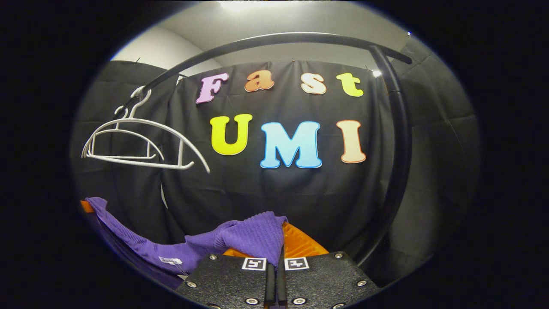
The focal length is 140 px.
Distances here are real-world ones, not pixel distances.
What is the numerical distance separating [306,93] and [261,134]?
1.497 ft

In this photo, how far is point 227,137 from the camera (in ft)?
3.124

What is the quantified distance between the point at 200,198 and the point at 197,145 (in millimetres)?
471

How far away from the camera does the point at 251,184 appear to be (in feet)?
2.847

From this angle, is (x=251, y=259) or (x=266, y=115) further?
(x=266, y=115)

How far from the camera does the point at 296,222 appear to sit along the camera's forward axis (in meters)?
0.798

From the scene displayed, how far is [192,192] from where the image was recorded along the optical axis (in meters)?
0.935

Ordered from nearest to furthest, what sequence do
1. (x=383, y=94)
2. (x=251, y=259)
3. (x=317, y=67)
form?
(x=251, y=259) < (x=383, y=94) < (x=317, y=67)

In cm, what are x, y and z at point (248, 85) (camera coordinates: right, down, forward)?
(-20.6, -63.6, 92.2)

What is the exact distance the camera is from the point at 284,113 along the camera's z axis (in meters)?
0.873

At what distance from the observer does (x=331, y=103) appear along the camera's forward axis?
818 mm

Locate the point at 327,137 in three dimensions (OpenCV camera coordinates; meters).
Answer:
(0.321, -0.140, 0.807)

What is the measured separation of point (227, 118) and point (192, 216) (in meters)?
0.965

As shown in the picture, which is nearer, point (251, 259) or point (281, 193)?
point (251, 259)

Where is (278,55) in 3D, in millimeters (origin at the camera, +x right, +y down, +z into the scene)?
(61, -2707, 2360)

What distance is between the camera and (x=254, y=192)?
2.825 ft

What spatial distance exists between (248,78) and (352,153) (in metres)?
0.991

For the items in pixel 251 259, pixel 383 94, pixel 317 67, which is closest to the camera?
pixel 251 259

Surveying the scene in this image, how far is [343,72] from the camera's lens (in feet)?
2.680

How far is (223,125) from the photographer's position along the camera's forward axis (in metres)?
0.946

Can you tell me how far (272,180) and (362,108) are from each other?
844mm

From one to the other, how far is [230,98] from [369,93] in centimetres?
108.8
